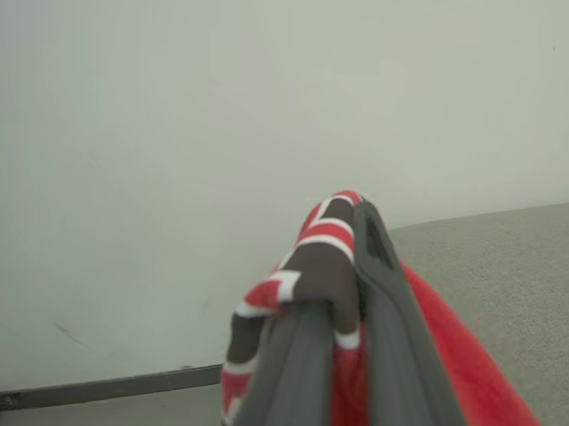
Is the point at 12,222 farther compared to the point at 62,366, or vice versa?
the point at 62,366

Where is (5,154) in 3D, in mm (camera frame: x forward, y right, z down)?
(591, -402, -87)

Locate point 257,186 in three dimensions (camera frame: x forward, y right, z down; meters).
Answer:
(0.610, -0.039, -0.044)

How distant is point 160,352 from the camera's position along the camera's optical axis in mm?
754

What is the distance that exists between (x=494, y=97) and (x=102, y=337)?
79.0cm

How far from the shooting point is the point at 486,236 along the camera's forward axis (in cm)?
47.8

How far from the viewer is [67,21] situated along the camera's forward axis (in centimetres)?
51.6

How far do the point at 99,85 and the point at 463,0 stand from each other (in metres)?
0.520

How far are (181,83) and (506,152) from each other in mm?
516

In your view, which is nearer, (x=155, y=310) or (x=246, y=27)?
(x=246, y=27)

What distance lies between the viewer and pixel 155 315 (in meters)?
0.716

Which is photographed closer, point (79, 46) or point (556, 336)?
point (556, 336)

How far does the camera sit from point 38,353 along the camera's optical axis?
74.7 cm

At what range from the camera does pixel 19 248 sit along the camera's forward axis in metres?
0.657

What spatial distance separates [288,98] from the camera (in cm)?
55.1

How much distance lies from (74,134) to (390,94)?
464 millimetres

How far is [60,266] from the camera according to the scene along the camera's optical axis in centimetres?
67.1

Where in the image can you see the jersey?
(307, 273)
